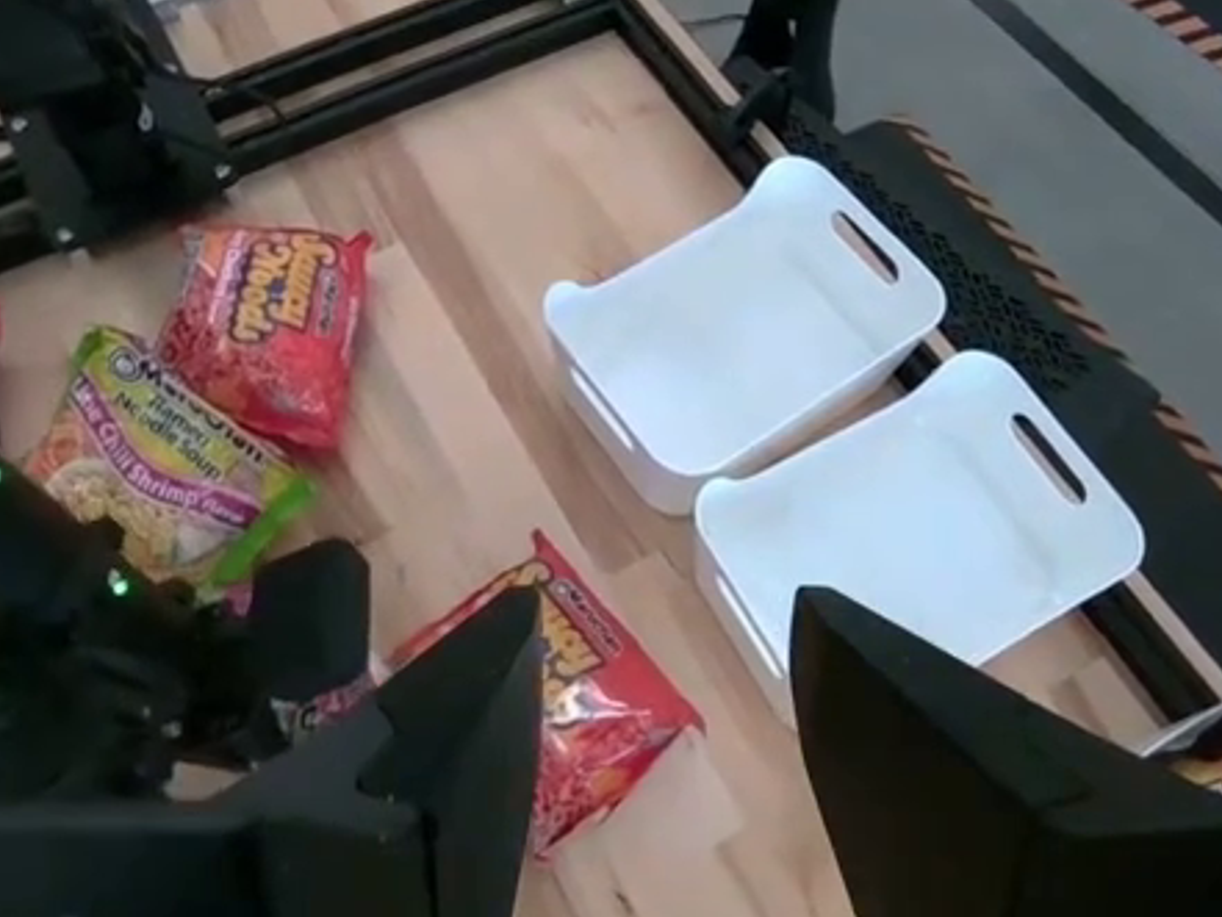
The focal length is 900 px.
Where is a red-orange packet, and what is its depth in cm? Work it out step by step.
Location: (259, 331)
Endpoints: (172, 313), (349, 343)
Apparent size = sqrt((349 - 172)^2 + (343 - 313)^2) = 180 px
True size: about 10.3 cm
Distance from the camera = focal length * true size / apparent size = 900 * 10.3 / 180 = 51.5 cm
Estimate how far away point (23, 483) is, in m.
0.292
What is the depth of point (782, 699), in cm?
44.2
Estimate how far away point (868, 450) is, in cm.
50.2
